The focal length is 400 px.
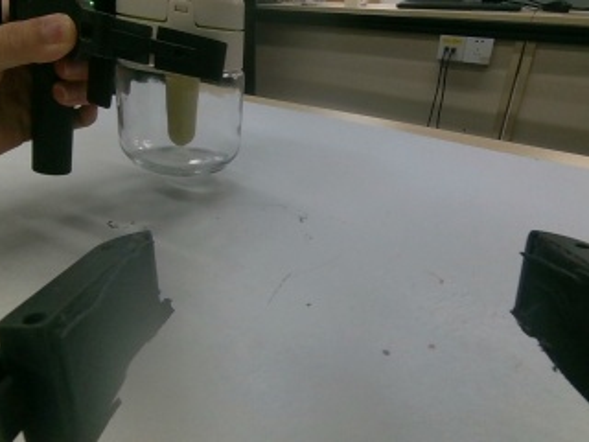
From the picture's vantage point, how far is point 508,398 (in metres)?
0.160

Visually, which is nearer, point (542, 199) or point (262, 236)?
point (262, 236)

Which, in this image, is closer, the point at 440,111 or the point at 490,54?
the point at 490,54

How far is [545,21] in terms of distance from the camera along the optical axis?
1.180 meters

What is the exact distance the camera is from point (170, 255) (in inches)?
9.64

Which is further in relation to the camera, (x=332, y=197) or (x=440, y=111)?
(x=440, y=111)

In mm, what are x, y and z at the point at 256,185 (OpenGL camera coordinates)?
(-31, 29, -329)

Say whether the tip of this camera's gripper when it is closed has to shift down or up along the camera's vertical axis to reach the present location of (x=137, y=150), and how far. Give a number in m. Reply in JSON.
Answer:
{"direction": "up", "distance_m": 0.057}

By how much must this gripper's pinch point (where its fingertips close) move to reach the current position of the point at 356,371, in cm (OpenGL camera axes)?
(1.6, -5.6, -5.9)

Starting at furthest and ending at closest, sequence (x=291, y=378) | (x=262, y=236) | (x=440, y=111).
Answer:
(x=440, y=111)
(x=262, y=236)
(x=291, y=378)

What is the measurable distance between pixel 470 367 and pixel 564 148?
1.419 m

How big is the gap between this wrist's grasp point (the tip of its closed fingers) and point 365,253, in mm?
139

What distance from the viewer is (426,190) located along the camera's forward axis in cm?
32.2

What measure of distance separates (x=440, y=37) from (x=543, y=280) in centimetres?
147.4

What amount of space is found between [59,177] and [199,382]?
0.256m

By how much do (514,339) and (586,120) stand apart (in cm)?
137.6

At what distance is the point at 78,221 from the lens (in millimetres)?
277

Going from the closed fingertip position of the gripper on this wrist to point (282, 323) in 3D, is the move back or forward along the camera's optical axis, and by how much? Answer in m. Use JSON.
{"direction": "forward", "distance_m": 0.083}

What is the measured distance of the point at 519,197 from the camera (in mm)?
312

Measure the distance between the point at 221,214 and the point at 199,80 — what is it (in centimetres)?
9.2

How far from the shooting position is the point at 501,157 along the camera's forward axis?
385mm

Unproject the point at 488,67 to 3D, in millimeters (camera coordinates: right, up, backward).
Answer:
(649, 514, -1319)

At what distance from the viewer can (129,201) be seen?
0.995 feet

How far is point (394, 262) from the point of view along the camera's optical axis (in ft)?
0.784

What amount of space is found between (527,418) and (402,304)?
7.3 cm

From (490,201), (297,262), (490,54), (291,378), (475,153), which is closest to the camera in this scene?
(291,378)

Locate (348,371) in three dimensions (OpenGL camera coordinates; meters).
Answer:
(0.023, -0.065, -0.171)
